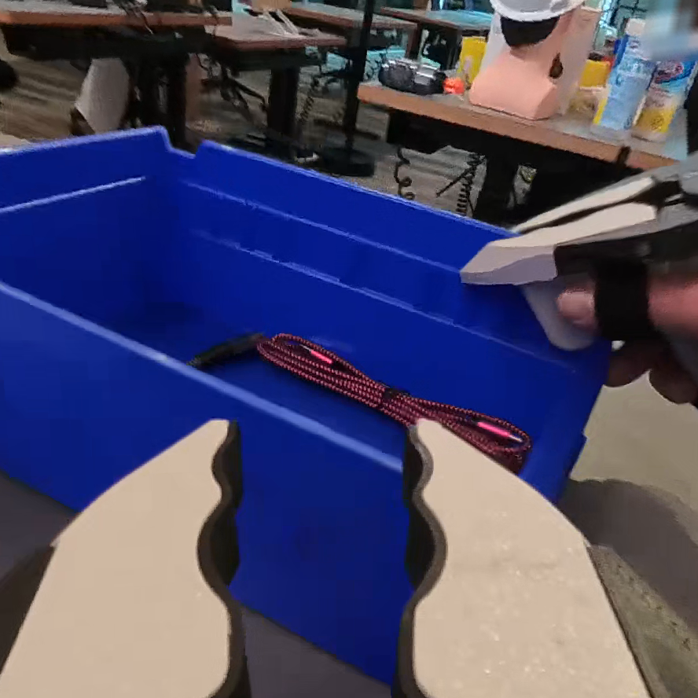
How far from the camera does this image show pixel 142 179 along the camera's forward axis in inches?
15.70

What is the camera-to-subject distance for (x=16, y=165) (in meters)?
0.324

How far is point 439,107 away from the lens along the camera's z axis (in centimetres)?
159.7

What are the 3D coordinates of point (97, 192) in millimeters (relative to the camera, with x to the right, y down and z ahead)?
(-140, -81, 368)

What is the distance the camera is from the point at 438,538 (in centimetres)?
9.1

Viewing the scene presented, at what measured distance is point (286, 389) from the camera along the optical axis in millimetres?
363

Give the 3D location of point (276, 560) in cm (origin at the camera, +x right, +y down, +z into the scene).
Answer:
(-2.4, 7.1, 19.7)

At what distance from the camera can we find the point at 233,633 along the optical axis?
0.072 metres

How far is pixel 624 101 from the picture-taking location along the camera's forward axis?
1.541 m

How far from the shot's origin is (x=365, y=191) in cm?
36.2

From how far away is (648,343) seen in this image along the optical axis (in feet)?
1.056
